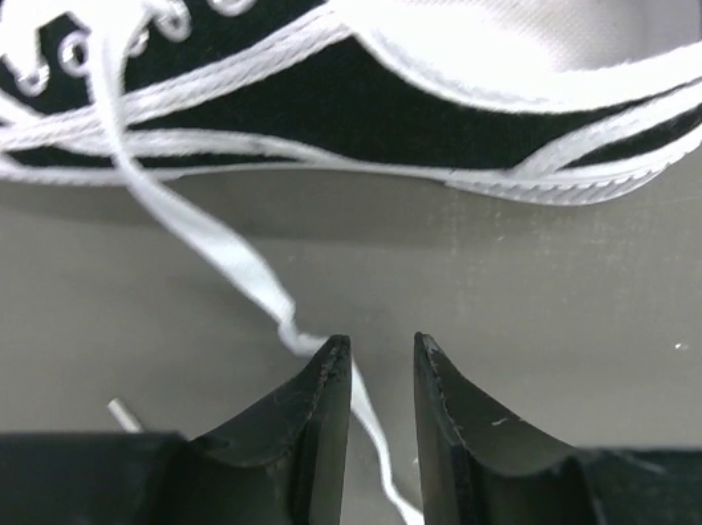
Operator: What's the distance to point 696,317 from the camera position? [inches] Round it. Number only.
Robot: 7
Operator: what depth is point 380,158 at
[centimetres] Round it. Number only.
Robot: 11
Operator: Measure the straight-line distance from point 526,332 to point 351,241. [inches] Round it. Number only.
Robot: 3
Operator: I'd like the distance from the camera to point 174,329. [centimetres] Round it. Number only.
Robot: 18
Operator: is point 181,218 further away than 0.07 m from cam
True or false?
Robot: true
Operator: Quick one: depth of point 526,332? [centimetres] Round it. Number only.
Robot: 17
